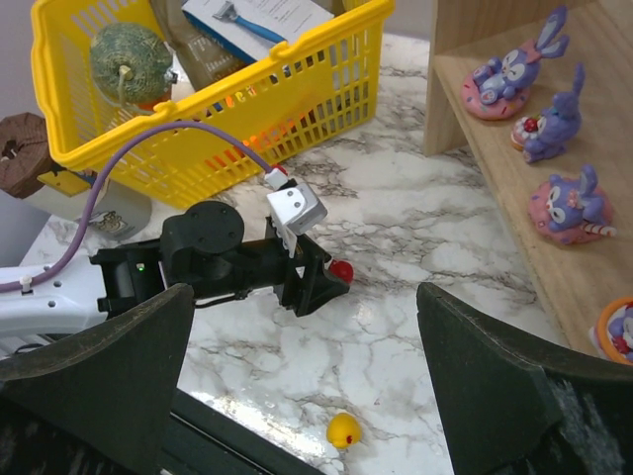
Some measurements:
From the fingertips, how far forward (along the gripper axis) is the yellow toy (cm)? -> 3.8 cm.
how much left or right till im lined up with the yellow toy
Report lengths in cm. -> 3.6 cm to the right.
